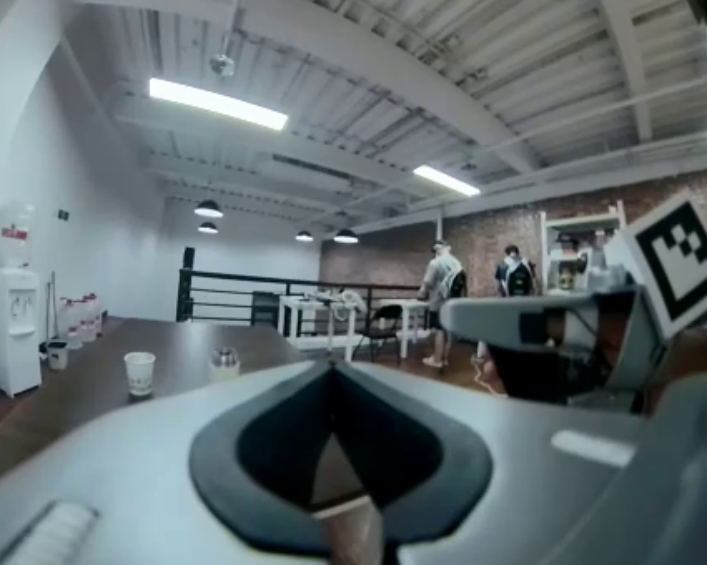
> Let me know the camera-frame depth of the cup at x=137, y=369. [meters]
0.441 meters
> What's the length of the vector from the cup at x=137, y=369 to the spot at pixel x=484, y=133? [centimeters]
305.6 centimeters
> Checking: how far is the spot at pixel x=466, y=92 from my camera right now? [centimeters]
190.5 centimeters
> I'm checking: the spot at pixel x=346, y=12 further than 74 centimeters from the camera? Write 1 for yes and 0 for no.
1
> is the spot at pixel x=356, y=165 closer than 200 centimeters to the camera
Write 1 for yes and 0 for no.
0
